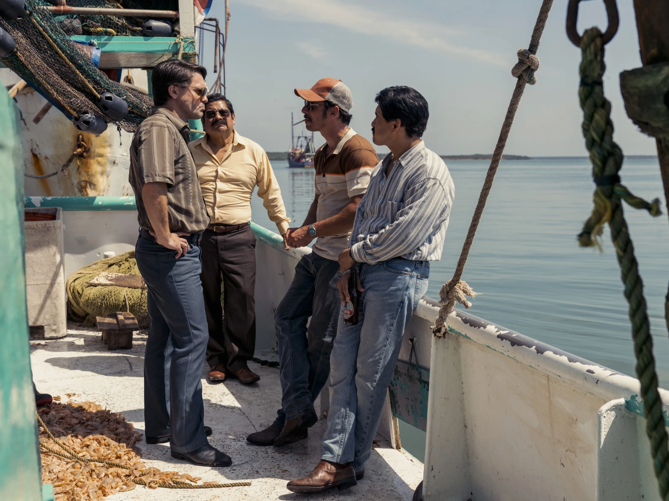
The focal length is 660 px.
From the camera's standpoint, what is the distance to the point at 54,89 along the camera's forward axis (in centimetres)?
493

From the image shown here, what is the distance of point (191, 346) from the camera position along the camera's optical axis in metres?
3.16

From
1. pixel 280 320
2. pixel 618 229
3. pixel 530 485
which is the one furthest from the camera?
pixel 280 320

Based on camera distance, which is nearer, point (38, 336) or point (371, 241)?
point (371, 241)

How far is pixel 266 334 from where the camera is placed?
17.6 feet

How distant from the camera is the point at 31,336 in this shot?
549cm

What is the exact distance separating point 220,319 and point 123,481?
1809 mm

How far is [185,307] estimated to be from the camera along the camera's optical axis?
3105 millimetres

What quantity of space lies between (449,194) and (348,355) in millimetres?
846

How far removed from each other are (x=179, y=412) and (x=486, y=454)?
1.45m

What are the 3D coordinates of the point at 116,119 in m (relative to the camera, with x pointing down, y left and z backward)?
(-1.05, 1.75, -5.31)

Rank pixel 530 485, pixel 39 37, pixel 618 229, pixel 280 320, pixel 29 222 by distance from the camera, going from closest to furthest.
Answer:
pixel 618 229
pixel 530 485
pixel 280 320
pixel 39 37
pixel 29 222

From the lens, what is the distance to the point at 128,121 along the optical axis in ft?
18.1

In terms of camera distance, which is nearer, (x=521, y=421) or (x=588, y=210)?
(x=521, y=421)

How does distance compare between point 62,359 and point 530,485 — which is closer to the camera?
point 530,485

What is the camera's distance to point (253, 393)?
4269 mm

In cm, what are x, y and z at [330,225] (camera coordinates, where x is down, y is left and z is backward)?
(-13, 2, -331)

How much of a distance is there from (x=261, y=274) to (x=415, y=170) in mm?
2934

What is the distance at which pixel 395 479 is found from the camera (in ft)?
10.1

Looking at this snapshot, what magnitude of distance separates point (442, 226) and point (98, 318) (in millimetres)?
3521

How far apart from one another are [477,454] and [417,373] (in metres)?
0.46

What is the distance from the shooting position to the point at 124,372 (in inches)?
183

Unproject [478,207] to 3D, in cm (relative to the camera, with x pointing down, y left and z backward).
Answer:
(-16, -55, -251)
